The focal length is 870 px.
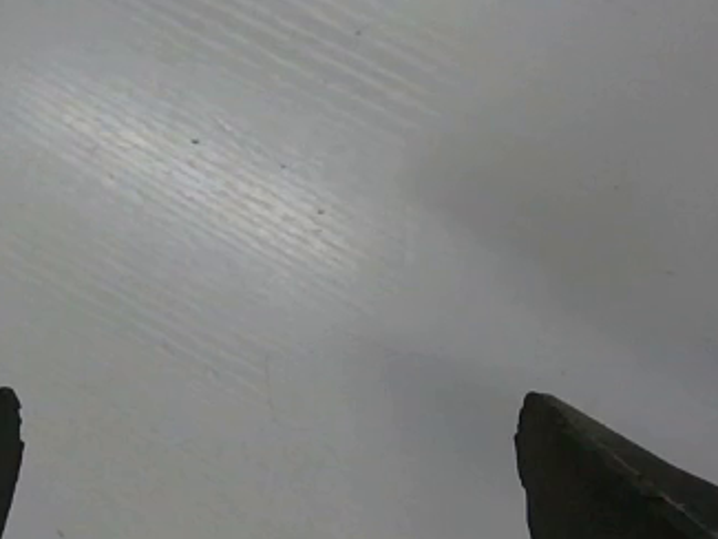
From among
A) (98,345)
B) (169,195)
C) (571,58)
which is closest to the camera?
(571,58)

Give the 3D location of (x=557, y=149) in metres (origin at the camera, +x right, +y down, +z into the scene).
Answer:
(0.048, -0.029, 0.217)

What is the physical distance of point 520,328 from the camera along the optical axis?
0.230 meters

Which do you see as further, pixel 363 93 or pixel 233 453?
pixel 233 453

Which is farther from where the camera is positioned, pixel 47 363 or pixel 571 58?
pixel 47 363

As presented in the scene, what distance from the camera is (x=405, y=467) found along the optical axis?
0.251 metres

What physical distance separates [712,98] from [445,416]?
10.5cm

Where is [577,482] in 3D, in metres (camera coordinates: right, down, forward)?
(0.029, 0.029, 0.118)

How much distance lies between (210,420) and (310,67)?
4.42 inches

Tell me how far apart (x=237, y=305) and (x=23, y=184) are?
8.1 centimetres

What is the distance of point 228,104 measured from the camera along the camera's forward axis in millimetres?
241

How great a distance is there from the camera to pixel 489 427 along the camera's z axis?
240mm

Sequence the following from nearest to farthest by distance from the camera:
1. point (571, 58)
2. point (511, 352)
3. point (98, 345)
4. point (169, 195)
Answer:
point (571, 58) → point (511, 352) → point (169, 195) → point (98, 345)

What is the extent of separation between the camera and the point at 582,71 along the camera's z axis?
0.211 metres

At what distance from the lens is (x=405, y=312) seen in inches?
9.43

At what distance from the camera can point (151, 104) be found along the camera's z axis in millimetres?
248

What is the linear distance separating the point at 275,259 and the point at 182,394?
57mm

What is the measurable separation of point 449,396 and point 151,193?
0.105 meters

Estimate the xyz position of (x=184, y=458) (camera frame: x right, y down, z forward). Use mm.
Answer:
(-56, 61, 274)

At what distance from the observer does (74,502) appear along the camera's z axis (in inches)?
11.58

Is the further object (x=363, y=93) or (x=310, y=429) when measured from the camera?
(x=310, y=429)

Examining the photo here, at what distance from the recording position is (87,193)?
0.860ft

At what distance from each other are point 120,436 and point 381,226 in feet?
0.383
